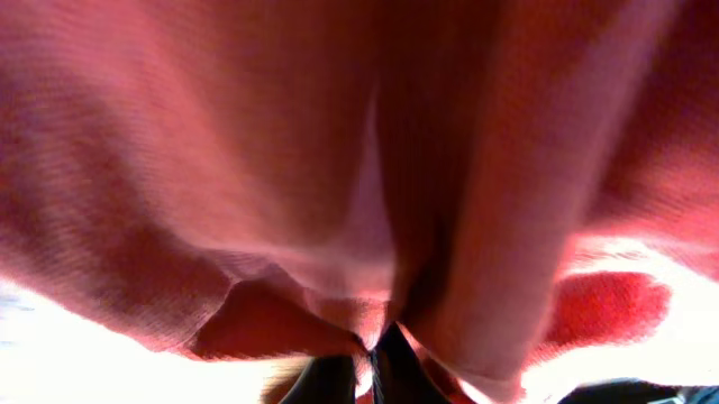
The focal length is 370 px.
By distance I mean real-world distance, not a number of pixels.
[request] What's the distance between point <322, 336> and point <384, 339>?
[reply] 0.5 inches
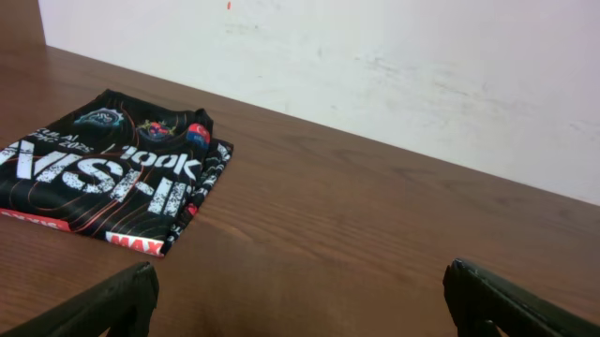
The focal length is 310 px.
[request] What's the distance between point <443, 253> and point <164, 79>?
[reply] 23.2 inches
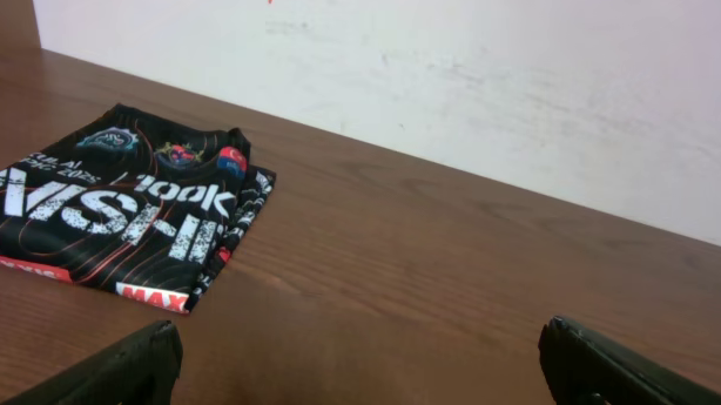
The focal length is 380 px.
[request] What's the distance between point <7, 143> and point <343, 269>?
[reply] 14.4 inches
